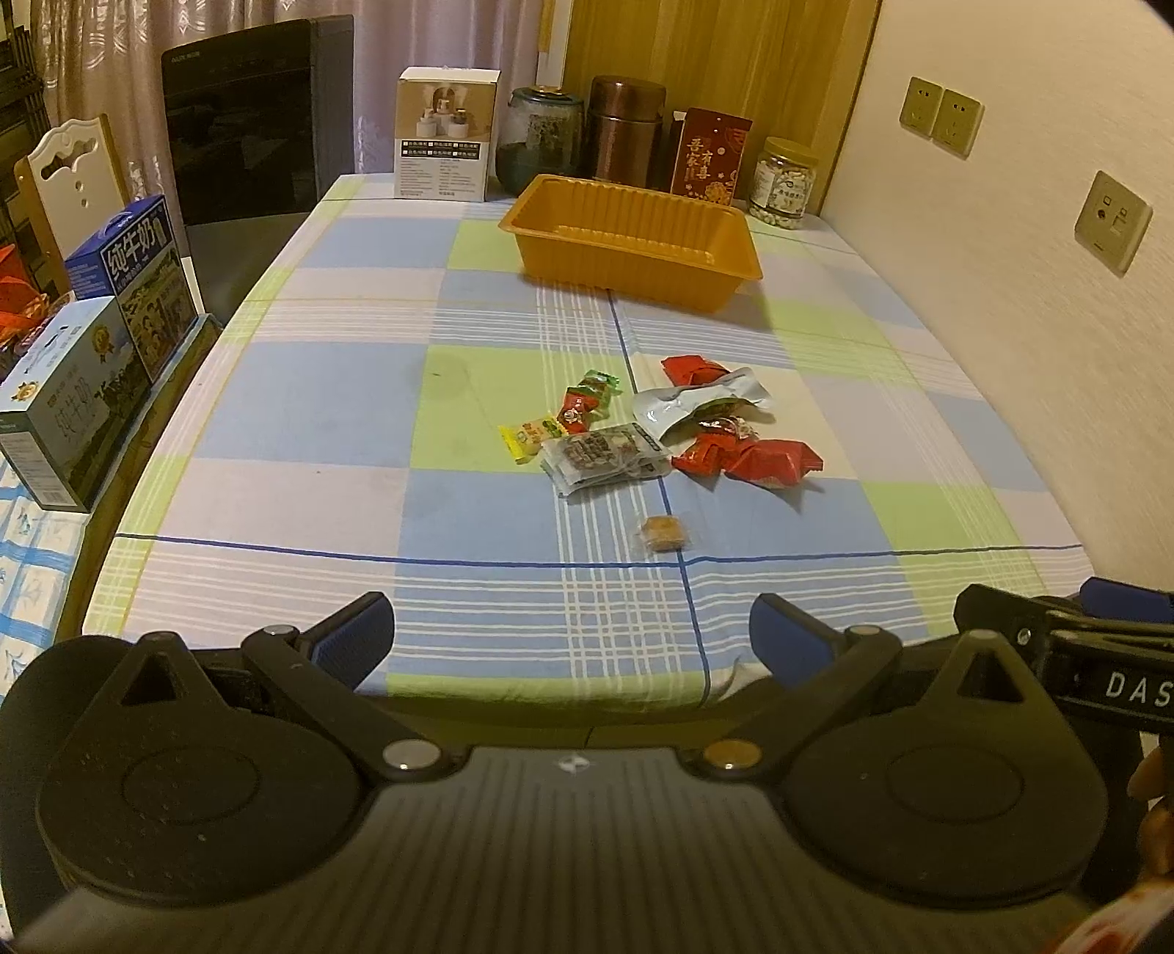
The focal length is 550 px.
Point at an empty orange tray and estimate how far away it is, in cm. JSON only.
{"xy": [632, 250], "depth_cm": 51.0}
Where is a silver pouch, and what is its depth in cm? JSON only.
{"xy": [698, 401], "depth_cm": 42.1}
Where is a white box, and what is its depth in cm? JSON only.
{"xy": [445, 136], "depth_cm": 63.7}
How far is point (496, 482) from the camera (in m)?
0.37
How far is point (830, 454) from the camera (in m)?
0.43
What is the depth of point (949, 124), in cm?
52.6
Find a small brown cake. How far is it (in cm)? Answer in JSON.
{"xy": [665, 533], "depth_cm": 34.8}
